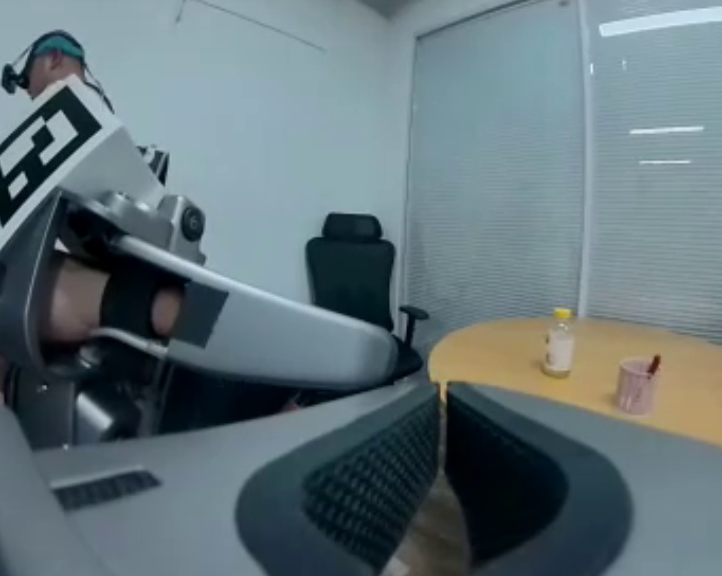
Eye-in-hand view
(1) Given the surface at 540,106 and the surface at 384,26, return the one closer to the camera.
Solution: The surface at 540,106
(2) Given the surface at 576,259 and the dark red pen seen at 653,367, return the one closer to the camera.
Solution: The dark red pen seen at 653,367
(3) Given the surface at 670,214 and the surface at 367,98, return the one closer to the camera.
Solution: The surface at 670,214
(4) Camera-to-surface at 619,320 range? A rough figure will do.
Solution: 43 inches
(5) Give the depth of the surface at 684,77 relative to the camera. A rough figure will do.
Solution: 26 inches
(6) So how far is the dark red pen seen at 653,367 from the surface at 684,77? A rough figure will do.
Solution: 48 inches
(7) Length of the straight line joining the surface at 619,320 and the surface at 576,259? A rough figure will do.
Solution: 13 inches
